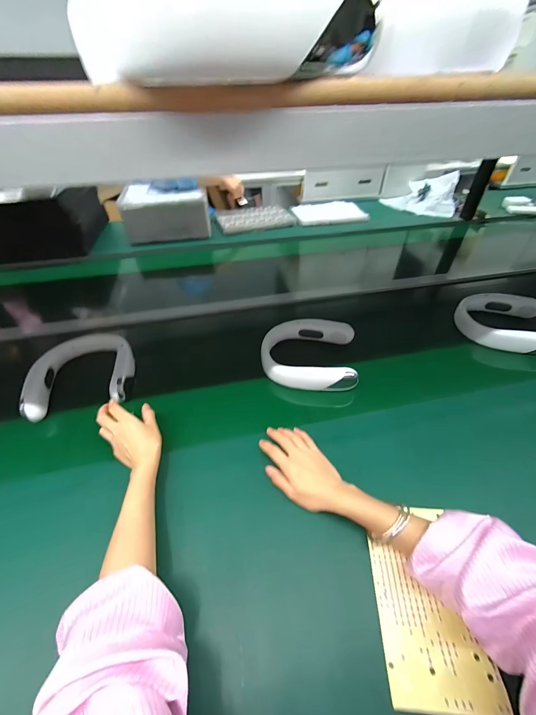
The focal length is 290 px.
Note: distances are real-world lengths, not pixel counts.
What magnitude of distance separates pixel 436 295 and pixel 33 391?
64.43 inches

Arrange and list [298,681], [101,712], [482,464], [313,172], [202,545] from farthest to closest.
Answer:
[313,172]
[482,464]
[202,545]
[298,681]
[101,712]

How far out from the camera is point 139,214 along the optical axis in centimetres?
106.5

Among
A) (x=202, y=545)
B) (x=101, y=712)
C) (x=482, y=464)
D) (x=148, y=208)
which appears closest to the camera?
(x=101, y=712)

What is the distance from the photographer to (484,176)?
1.141 m

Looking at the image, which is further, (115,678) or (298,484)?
(298,484)

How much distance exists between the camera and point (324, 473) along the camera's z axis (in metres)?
0.424

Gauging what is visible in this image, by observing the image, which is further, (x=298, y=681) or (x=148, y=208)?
(x=148, y=208)

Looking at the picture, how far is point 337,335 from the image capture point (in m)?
0.671

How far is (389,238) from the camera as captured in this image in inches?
64.60

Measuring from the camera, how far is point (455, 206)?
1.323 m

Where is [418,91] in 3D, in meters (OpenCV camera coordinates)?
(0.118, -0.208, 0.225)

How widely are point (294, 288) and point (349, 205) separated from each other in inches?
25.26

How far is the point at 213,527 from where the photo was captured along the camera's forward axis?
407mm

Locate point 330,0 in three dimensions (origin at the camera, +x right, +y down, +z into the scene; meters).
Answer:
(0.040, -0.229, 0.184)

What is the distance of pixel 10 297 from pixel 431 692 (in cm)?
159.0

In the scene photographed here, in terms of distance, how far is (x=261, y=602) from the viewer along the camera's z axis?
0.346 metres

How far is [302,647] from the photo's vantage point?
31.8cm

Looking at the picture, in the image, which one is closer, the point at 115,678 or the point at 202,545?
the point at 115,678

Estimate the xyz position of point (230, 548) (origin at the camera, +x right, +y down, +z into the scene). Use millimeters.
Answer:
(-51, 258, 388)

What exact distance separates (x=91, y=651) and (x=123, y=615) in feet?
0.093

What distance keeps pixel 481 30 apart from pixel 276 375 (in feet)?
1.597

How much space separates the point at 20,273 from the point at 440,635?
1.514 m
